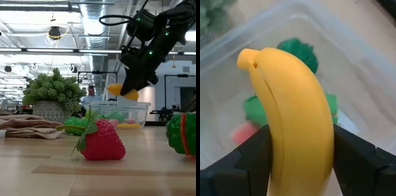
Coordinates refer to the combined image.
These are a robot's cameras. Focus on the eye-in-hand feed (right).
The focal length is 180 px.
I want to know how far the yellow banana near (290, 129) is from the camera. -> 8.2 centimeters
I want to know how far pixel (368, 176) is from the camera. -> 6.5 centimeters
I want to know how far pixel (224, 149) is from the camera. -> 19.1 centimeters
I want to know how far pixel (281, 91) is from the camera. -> 8.3 centimeters
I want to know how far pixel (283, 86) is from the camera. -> 8.3 centimeters
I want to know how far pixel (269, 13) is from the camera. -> 17.2 centimeters
